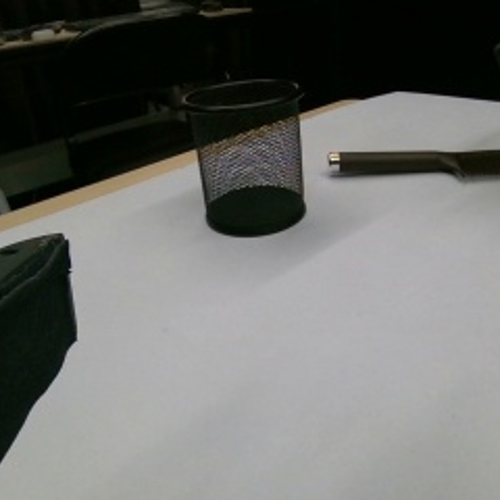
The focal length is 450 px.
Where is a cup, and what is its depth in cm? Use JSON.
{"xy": [242, 113], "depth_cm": 30.6}
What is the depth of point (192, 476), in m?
0.183
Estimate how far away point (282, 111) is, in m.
0.317
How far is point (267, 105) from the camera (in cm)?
30.4
